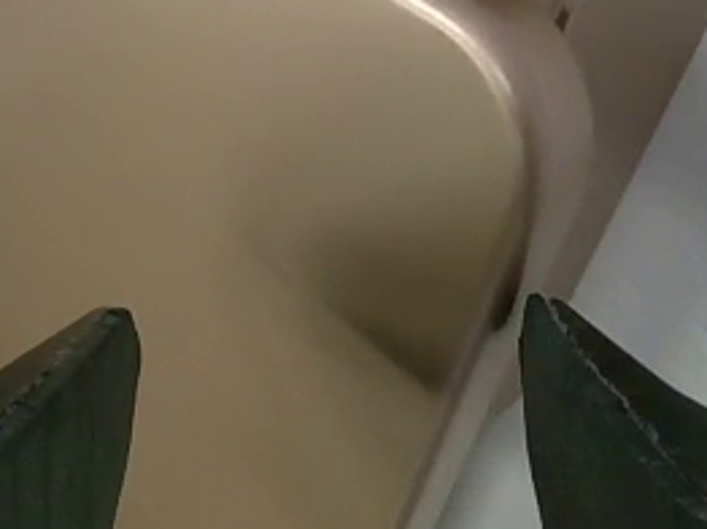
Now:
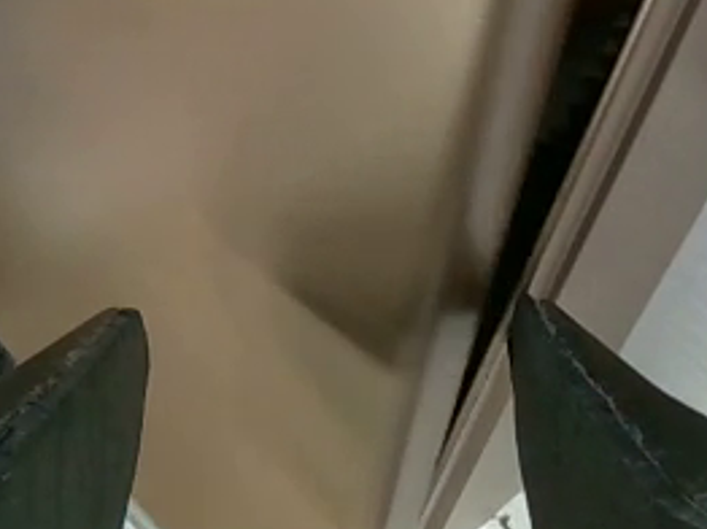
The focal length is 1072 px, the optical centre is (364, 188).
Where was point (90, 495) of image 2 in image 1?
on the gripper
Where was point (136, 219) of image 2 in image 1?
out of view
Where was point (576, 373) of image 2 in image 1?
on the gripper
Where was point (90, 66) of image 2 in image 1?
out of view
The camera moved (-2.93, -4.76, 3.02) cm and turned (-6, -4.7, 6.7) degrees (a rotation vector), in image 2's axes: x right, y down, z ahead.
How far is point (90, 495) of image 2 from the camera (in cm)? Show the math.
Match in image 1: it moves with the camera, so can't triangulate
Depth by eye ≈ 11.8 cm
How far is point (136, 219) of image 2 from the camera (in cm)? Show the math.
Match in image 1: out of view, so can't triangulate
Depth by eye ≈ 17.9 cm
